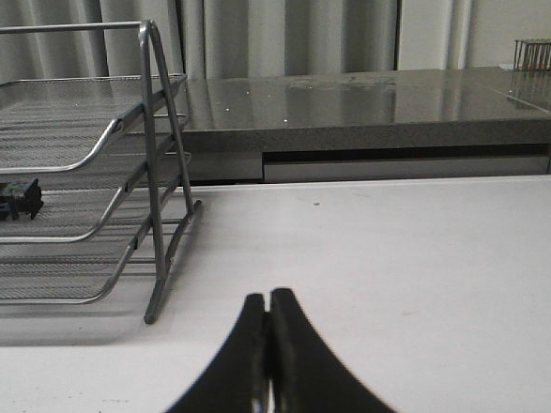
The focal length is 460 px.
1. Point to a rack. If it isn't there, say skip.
[109, 136]
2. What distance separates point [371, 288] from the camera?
The camera is 0.477 m from point [371, 288].
